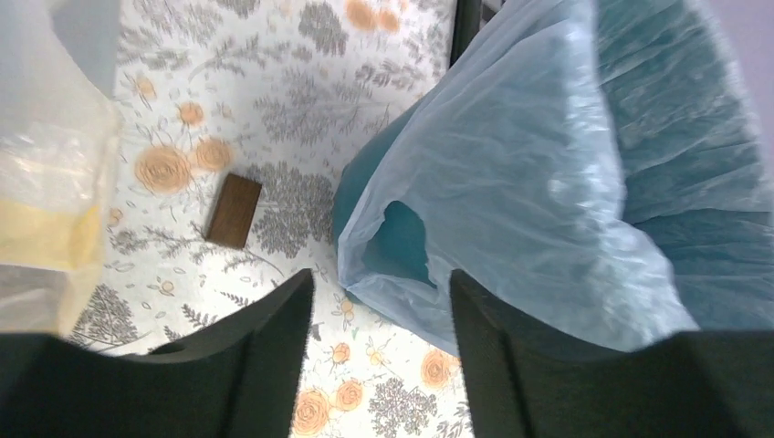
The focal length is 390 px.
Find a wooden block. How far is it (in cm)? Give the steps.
Location: (240, 191)
Endpoints: (223, 246), (245, 178)
Span in the image = √((245 − 223)² + (246 − 178)²) = 71 px
Actual span ≈ 6.0 cm
Depth = focal length × actual span / span in the image = 390 × 6.0 / 71 = 33.0 cm
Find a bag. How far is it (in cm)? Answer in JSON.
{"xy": [57, 113], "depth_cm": 15.7}
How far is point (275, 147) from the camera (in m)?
0.37
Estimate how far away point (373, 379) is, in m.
0.38
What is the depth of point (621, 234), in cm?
13.6
